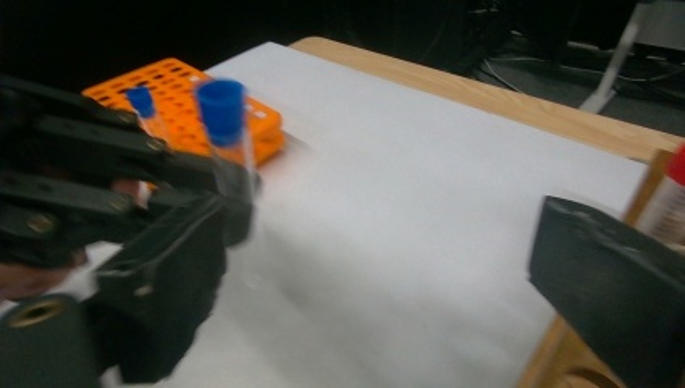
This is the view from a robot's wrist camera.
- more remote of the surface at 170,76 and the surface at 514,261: The surface at 170,76
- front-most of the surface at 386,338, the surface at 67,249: The surface at 67,249
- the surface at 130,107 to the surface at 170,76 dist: 0.072 m
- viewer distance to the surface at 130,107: 0.380 m
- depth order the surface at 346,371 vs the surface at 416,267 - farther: The surface at 416,267
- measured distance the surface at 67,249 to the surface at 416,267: 0.208 m
